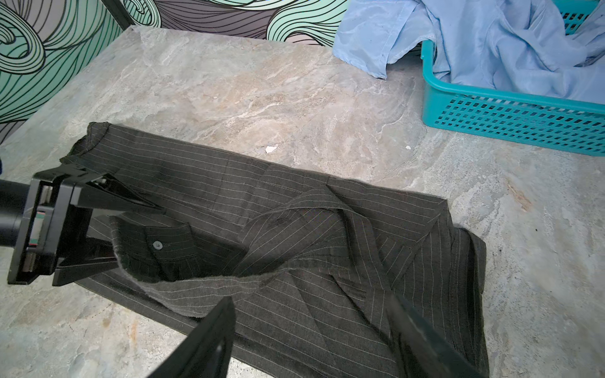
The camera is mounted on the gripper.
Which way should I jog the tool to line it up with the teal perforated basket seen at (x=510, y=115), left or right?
Right.

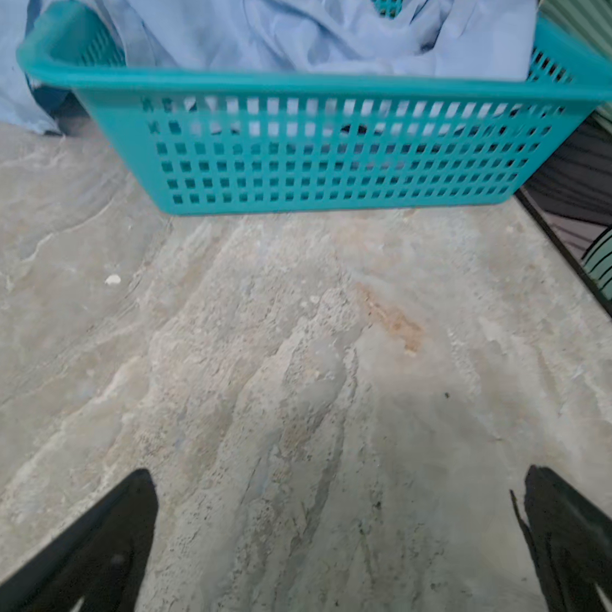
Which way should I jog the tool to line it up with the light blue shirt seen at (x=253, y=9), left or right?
Left.

